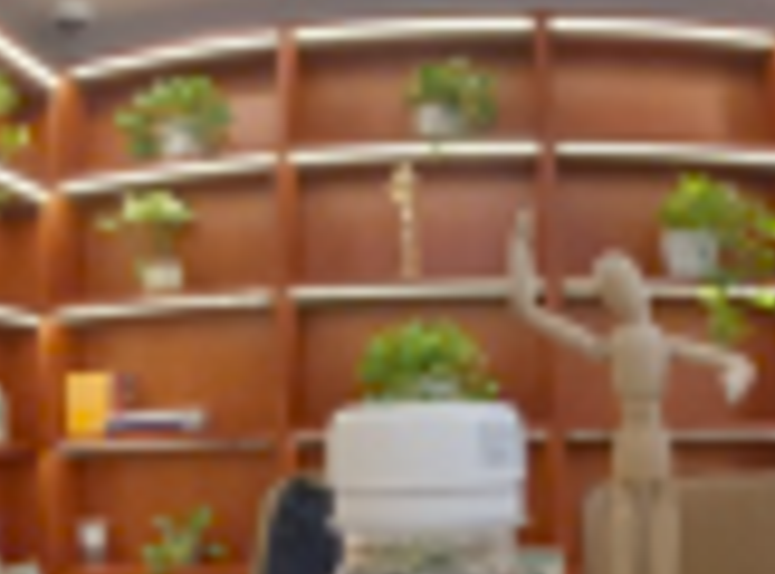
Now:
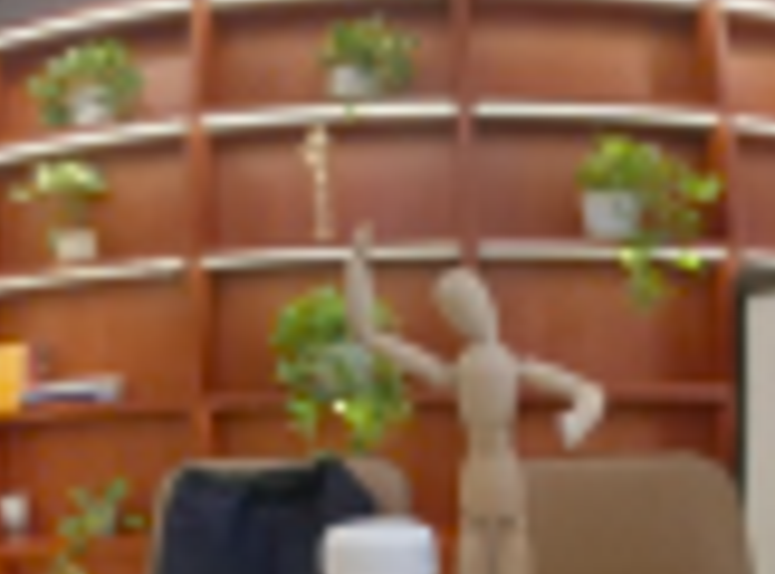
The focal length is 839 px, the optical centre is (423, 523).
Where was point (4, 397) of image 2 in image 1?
[88, 424]
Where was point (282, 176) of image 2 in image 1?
[368, 213]
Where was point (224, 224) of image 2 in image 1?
[311, 259]
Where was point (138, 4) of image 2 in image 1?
[225, 40]
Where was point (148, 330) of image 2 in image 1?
[234, 361]
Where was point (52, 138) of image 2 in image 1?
[140, 168]
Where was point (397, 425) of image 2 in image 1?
hidden
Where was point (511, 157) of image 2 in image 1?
[593, 197]
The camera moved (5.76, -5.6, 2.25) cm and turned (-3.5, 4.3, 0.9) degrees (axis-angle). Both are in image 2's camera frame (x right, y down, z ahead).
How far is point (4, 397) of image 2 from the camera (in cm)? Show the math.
Same point in image 1: (88, 424)
Lens distortion: too large to triangulate
Estimated depth ≈ 234.7 cm
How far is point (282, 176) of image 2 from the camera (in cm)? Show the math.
Same point in image 1: (368, 213)
Lens distortion: too large to triangulate
Estimated depth ≈ 238.1 cm
